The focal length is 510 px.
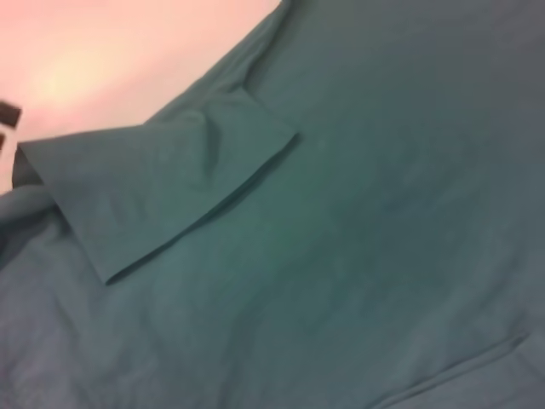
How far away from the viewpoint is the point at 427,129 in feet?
1.333

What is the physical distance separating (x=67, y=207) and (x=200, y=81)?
0.534 feet

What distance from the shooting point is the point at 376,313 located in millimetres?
325

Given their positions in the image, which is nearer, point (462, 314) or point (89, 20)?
point (462, 314)

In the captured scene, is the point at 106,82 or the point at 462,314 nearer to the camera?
the point at 462,314

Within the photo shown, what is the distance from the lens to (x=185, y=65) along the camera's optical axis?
0.499 meters

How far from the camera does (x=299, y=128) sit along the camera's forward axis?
0.425 meters

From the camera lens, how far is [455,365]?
0.300 metres

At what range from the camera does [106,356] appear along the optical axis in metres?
0.339

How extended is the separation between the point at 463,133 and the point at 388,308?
0.524 feet

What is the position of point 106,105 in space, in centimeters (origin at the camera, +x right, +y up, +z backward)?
(-15.8, 9.4, -48.0)

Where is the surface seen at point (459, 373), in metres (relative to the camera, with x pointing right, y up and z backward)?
(0.104, -0.095, -0.298)

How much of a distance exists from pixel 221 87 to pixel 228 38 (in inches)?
2.96

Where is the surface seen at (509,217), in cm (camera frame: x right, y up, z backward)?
(15.7, -0.7, -35.1)

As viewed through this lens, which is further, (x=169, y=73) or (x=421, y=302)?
(x=169, y=73)

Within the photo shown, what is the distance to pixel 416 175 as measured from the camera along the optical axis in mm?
381

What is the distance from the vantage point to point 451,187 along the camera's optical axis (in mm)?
372

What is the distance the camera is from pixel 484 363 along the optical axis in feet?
0.981

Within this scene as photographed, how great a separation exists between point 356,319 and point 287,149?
15.2cm

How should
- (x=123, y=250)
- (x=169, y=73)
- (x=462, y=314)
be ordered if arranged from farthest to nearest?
(x=169, y=73), (x=123, y=250), (x=462, y=314)

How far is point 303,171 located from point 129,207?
0.462 feet

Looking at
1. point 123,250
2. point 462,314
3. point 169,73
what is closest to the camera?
point 462,314

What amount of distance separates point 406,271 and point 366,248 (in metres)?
0.031
